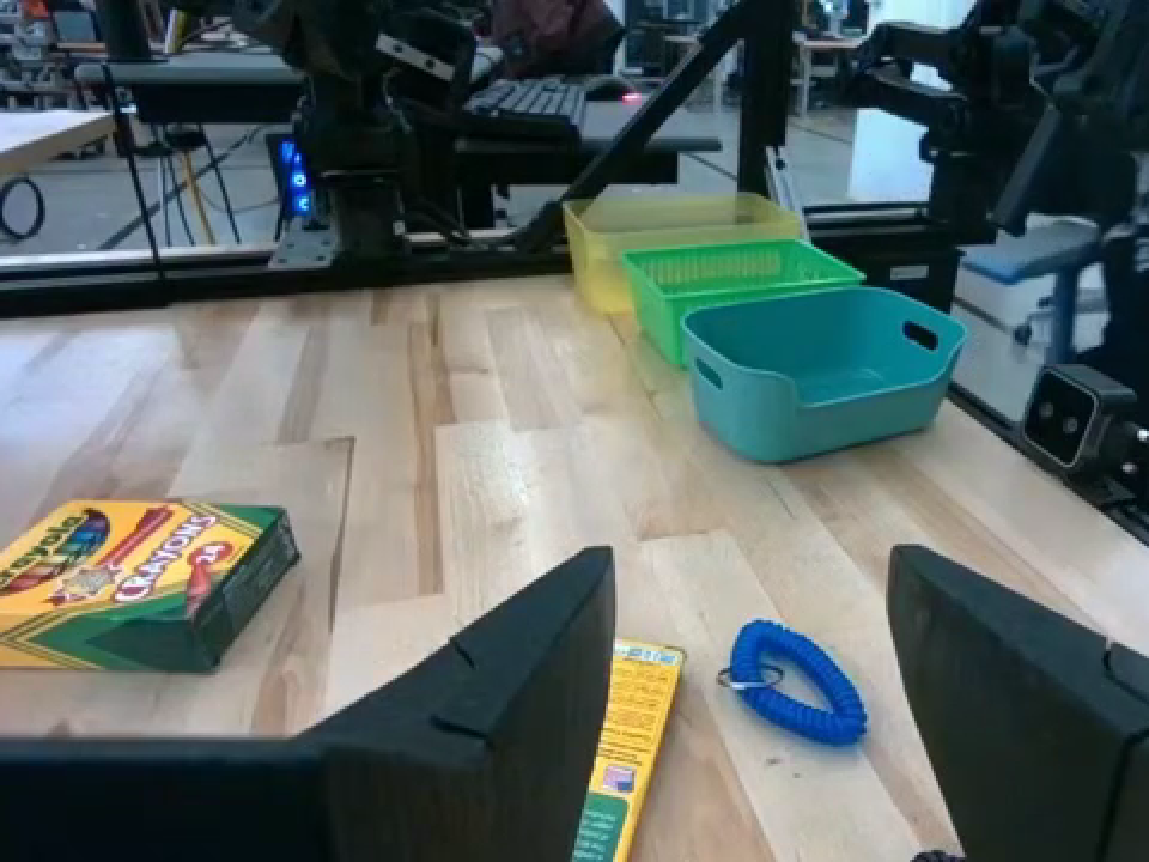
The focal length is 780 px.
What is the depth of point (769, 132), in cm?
71.4
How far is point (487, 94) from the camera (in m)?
1.085
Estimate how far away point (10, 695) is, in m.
0.273
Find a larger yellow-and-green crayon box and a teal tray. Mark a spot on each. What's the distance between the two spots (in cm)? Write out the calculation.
Larger yellow-and-green crayon box: pixel (130, 585), depth ≈ 28.8 cm
Teal tray: pixel (819, 367), depth ≈ 50.4 cm
Gap in the image plane ≈ 31.2 cm
Depth gap = 50.4 - 28.8 = 21.6 cm
Distance = √(gap in the image plane² + depth gap²) = √(31.2² + 21.6²) = 37.9 cm
